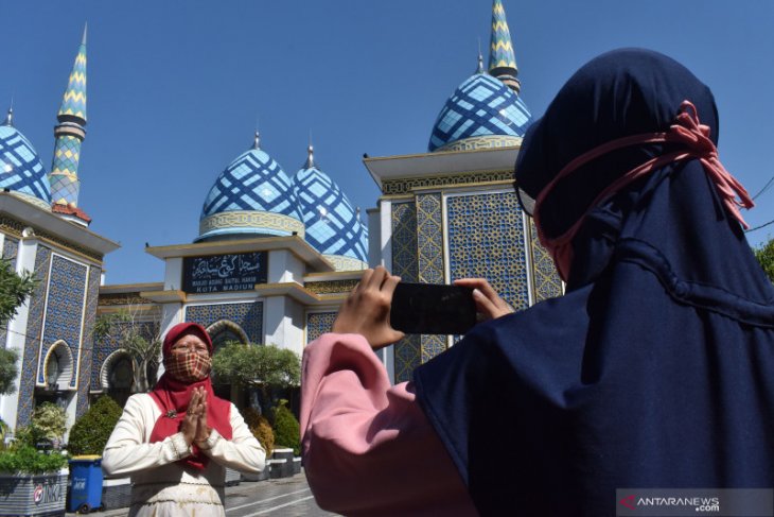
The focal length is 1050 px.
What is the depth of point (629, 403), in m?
3.419
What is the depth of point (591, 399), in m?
3.419
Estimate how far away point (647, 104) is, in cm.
350.3
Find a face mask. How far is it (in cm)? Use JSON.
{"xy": [188, 365], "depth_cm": 449.2}
